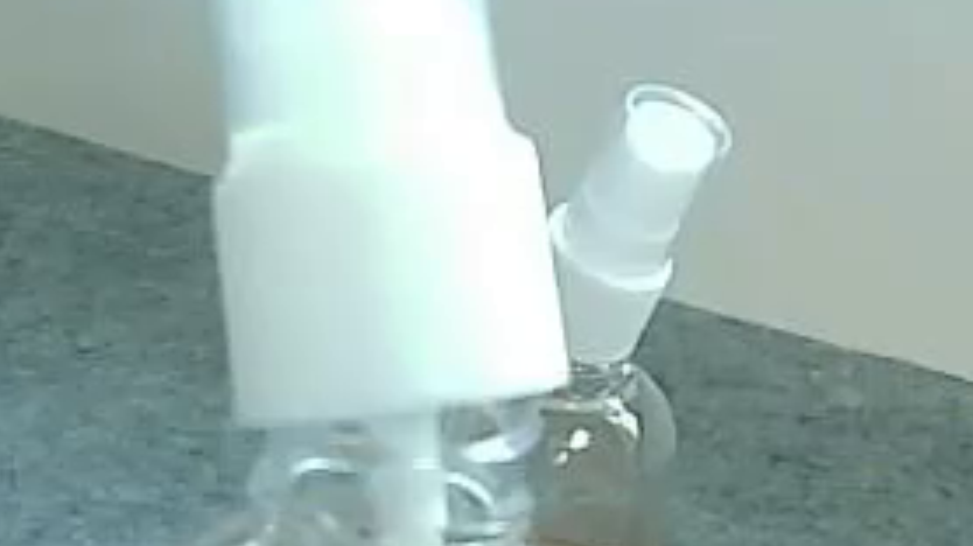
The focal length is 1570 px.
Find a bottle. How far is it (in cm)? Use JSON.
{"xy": [614, 439], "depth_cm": 26.8}
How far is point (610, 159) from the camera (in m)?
0.243
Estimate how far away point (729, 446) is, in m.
0.430
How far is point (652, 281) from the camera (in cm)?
25.0
